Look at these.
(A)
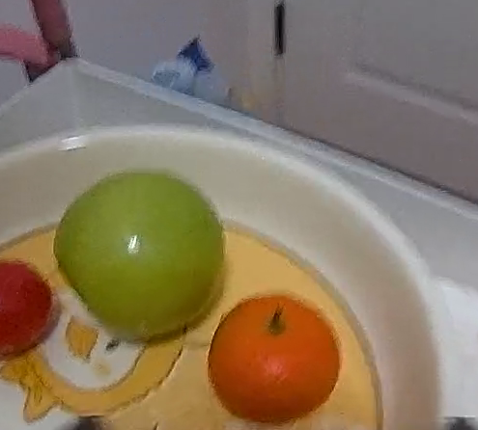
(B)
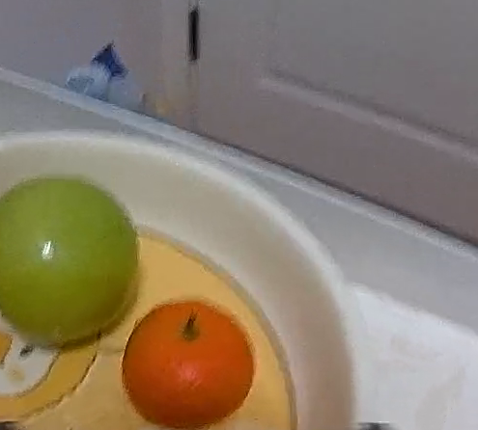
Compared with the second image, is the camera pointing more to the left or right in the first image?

left

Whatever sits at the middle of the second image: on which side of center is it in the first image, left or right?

right

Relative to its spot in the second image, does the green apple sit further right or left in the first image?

right

